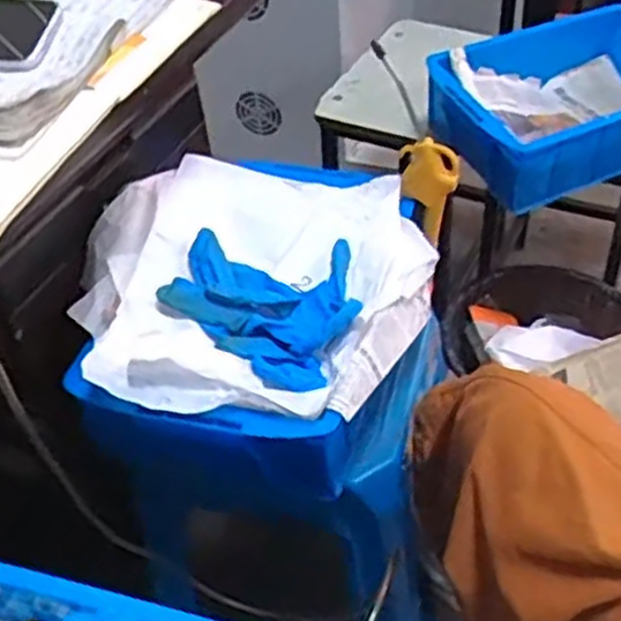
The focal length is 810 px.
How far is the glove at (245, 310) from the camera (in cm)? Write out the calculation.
Endpoints: (157, 302), (362, 304)
True span: about 18.3 cm
Span in the image = sqrt((362 - 157)^2 + (304 - 302)^2) = 205 px
Depth = focal length * true span / span in the image = 810 * 18.3 / 205 = 72.3 cm
